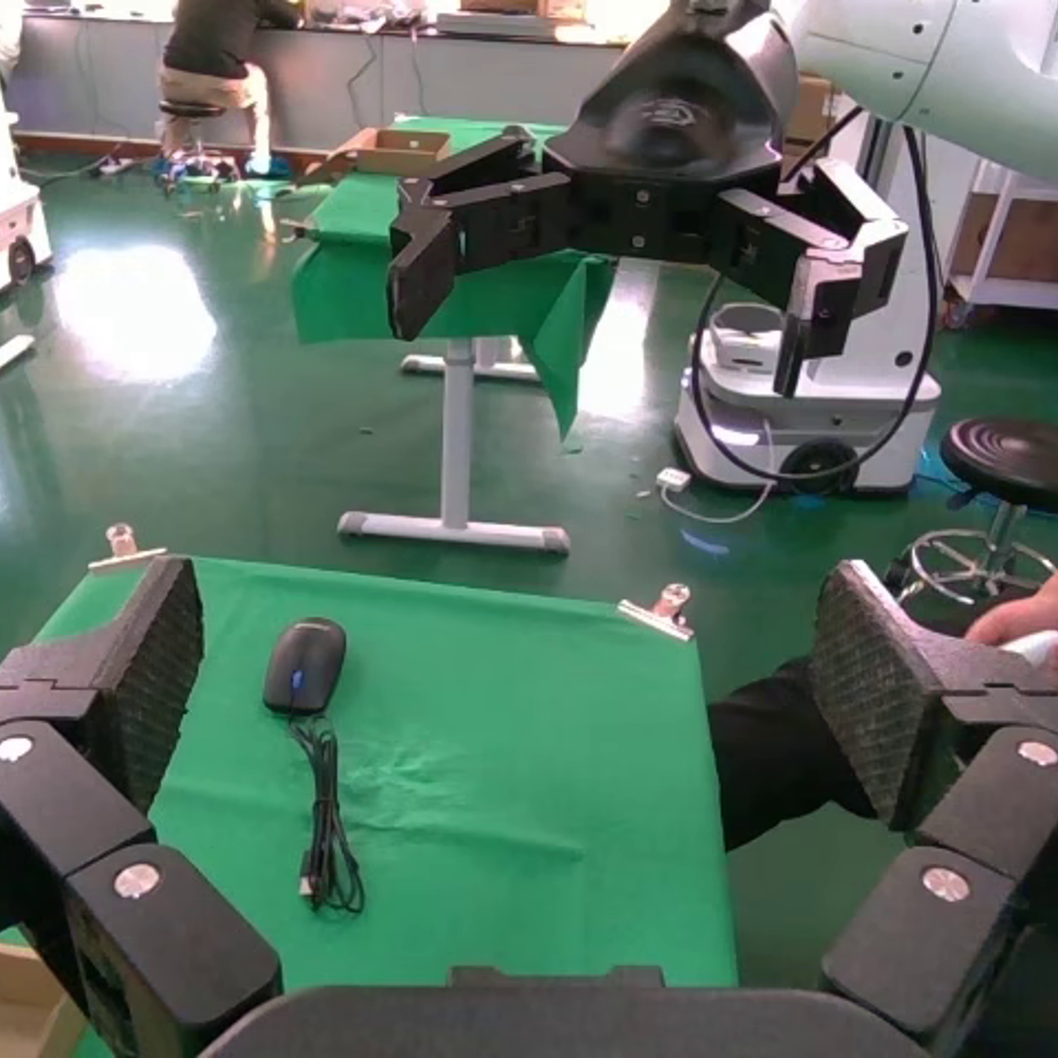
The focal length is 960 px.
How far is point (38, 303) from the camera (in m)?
3.531
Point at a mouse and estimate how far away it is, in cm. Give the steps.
Pixel: (307, 651)
Edges: (271, 655), (338, 677)
Span in the image = √((338 − 271)² + (677 − 655)²) = 71 px
Actual span ≈ 5.8 cm
Depth = focal length × actual span / span in the image = 960 × 5.8 / 71 = 78.4 cm
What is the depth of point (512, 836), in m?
0.679
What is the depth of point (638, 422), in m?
2.858
